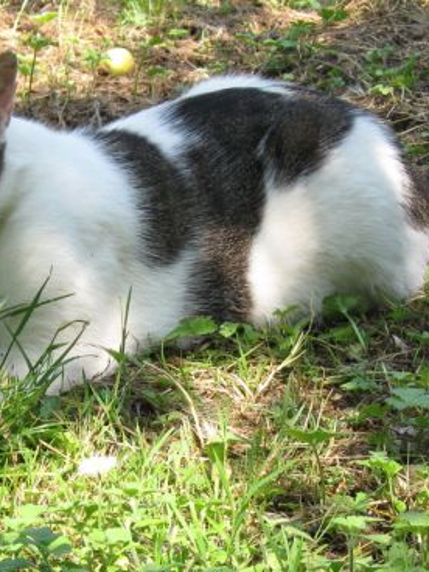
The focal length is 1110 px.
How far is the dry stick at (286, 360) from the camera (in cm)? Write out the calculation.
Opposite edges: (308, 330), (257, 397)
Physical size ≈ 22.9 cm
Size in the image = √((308 − 257)² + (397 − 330)²) = 84 px
Distance = focal length × physical size / size in the image = 1110 × 22.9 / 84 = 302.6 cm
